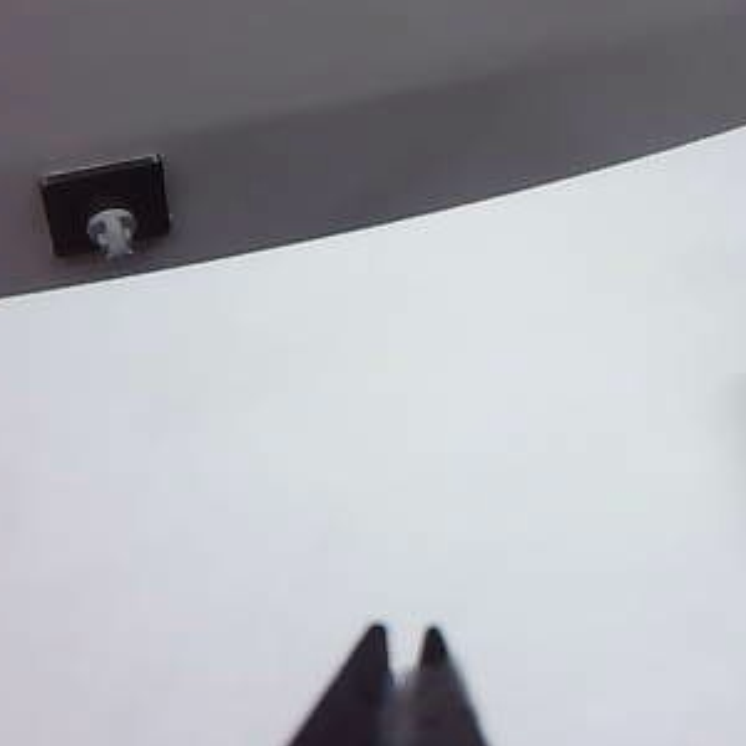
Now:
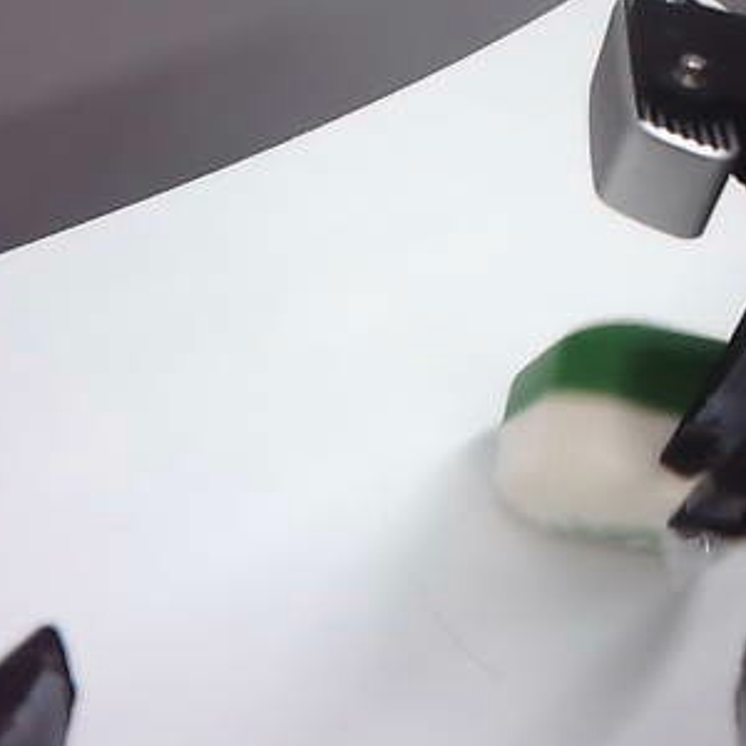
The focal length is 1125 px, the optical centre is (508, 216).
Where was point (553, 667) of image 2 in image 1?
out of view
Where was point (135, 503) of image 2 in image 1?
[524, 463]
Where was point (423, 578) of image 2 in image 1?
out of view
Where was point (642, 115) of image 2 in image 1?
moved
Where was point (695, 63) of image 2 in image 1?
moved
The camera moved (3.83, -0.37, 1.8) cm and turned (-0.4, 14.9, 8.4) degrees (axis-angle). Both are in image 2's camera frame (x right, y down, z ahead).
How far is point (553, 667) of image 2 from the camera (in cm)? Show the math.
In image 1: out of view, so can't triangulate
Depth ≈ 36.2 cm
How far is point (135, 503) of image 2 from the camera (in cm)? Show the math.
In image 1: (524, 463)
Lens distortion: small
With the camera's turn undone = (524, 463) rotated by (0.4, -14.9, -8.4) degrees = (264, 478)
Disparity in x = 264 - 135 = 129 px
Pixels from centre = 264 - 508 = -244 px
Depth = (focal length · move right - pixels from centre · move ahead) / disparity = (1125 · 3.83 - (-244) · 1.8) / 129 = (4308.75 - (-439.2)) / 129 = 4747.95 / 129 = 36.8 cm
